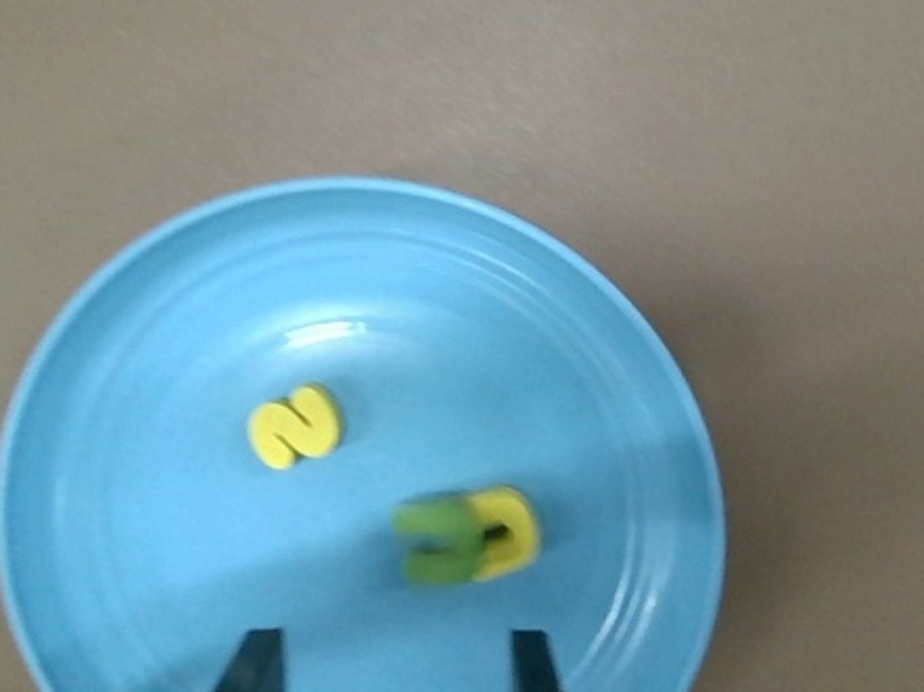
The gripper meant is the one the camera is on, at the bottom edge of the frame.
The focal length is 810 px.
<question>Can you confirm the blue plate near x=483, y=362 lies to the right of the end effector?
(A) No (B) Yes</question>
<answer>B</answer>
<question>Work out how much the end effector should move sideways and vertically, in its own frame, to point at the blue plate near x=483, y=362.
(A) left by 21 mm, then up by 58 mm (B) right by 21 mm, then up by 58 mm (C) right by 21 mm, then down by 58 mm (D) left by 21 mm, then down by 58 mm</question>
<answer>B</answer>
